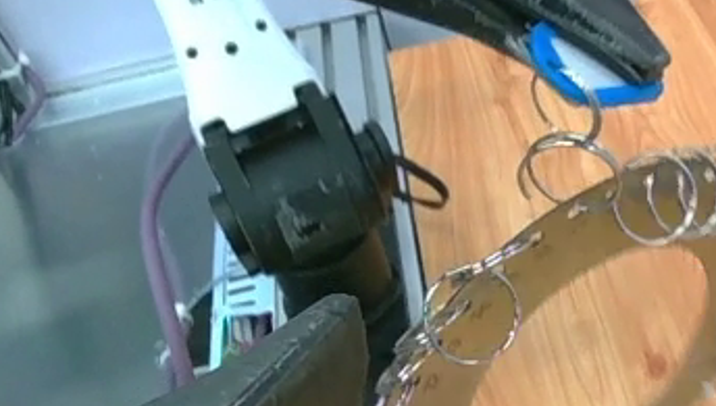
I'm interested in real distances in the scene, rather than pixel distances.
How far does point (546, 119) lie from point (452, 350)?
1.448ft

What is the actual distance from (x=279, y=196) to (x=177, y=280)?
196 mm

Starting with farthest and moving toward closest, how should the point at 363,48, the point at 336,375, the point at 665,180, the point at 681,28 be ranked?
1. the point at 363,48
2. the point at 681,28
3. the point at 665,180
4. the point at 336,375

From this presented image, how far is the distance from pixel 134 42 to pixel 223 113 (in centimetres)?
36.2

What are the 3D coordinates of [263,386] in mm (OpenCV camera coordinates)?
(-10, 21, 106)

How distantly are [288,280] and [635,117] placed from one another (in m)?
0.272

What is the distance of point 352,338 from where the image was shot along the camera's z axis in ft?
0.449

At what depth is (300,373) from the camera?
11.2 centimetres

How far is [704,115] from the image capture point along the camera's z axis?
0.585 meters

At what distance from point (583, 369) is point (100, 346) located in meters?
0.295

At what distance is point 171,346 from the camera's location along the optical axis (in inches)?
21.95

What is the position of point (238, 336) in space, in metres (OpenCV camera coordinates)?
(-0.068, 0.079, 0.558)

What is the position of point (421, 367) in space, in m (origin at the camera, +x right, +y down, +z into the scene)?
(0.014, 0.035, 0.189)

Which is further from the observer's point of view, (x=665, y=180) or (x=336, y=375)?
(x=665, y=180)

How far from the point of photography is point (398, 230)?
0.578 m

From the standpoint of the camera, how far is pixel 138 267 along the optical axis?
62.6 centimetres

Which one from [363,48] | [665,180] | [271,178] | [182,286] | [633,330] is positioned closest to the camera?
[665,180]

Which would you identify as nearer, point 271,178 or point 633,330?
point 271,178

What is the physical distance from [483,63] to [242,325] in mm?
276

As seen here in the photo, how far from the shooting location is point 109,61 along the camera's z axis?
78.4cm

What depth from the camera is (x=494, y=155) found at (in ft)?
2.011

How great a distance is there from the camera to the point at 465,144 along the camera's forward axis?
630mm
